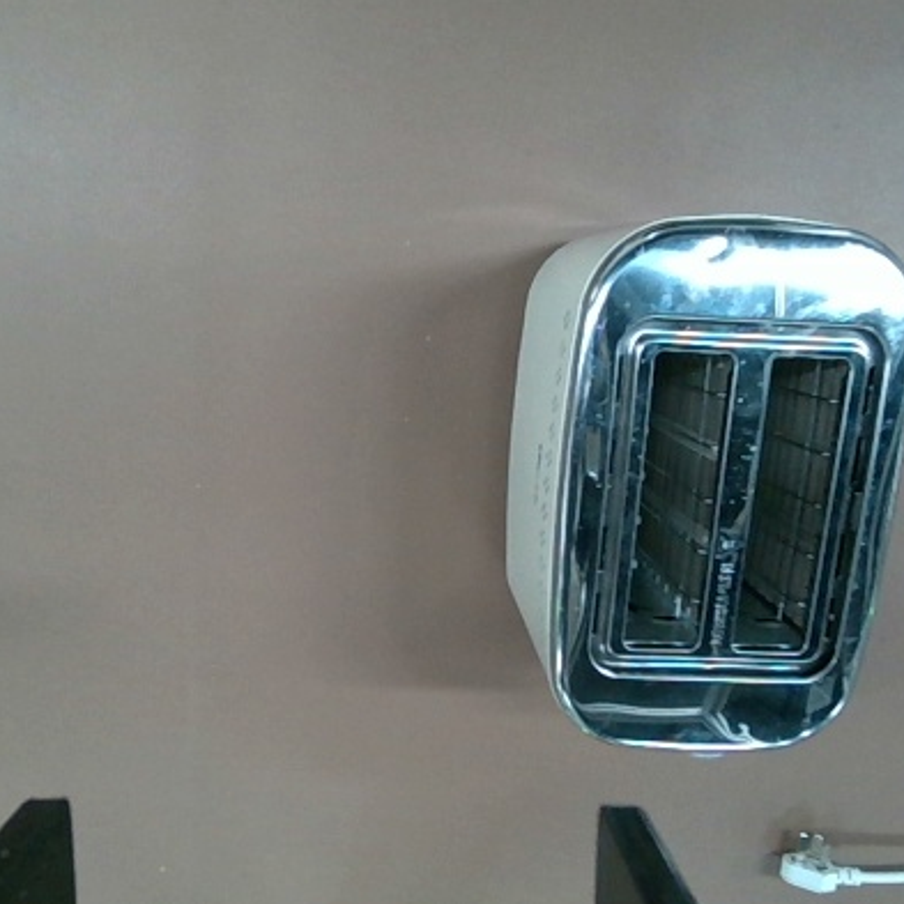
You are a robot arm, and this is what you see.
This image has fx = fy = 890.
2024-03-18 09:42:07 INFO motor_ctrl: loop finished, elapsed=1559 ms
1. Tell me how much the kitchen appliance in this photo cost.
I can't tell its price from the photo.
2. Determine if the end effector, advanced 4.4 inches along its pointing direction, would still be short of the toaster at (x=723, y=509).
yes
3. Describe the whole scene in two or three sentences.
A two-slot toaster with a shiny chrome top and pale sides sits on a plain brownish surface, toward the right of the view. A white power plug with its cord lies near the bottom right corner. Two dark gripper fingers show along the bottom edge.
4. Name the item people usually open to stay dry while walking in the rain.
An umbrella
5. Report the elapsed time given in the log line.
The elapsed time was 1559 ms.
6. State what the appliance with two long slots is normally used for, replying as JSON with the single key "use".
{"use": "browning slices of bread"}
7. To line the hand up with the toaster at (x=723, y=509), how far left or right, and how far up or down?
6 inches to the right and 1 inch up
